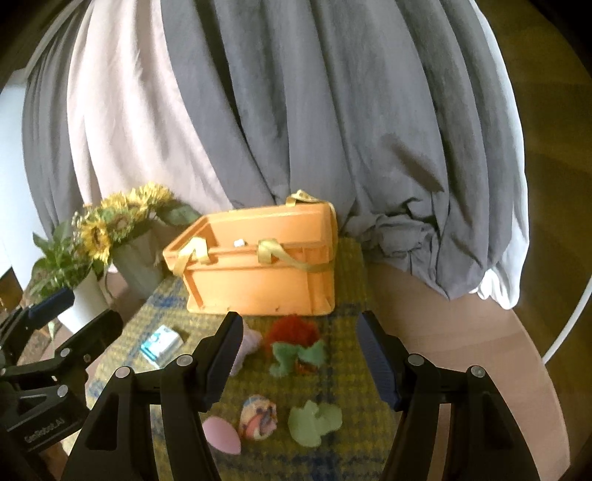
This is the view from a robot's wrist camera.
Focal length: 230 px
deeper of the round wooden table seen at column 462, row 333 and the pink egg-shaped sponge seen at column 220, row 435 = the round wooden table
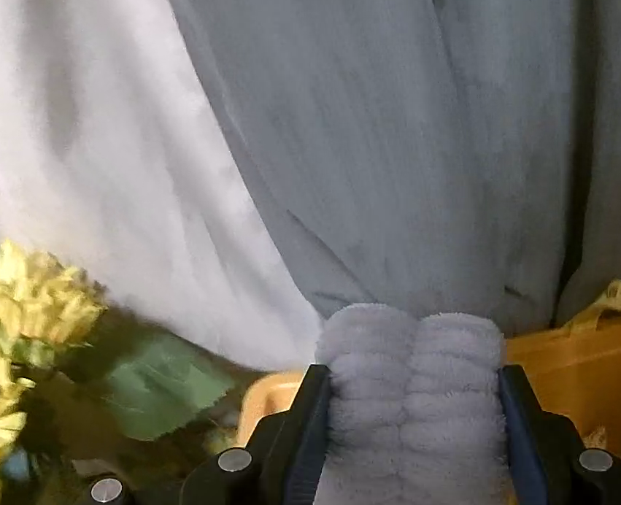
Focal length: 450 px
deeper of the grey curtain seen at column 493, row 58 and the pale rolled towel seen at column 413, row 423 = the grey curtain
